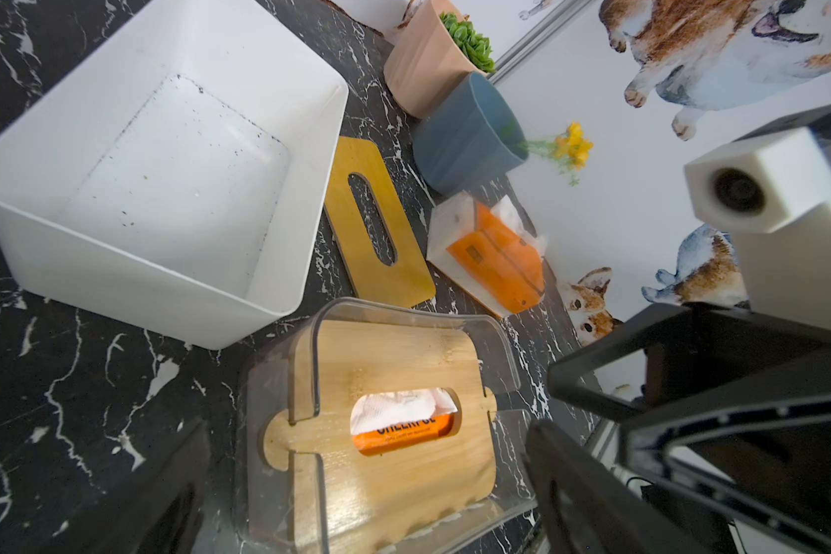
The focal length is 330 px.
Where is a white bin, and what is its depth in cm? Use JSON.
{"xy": [152, 184], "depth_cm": 23.8}
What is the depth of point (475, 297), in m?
0.447
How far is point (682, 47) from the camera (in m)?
0.587
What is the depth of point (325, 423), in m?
0.170
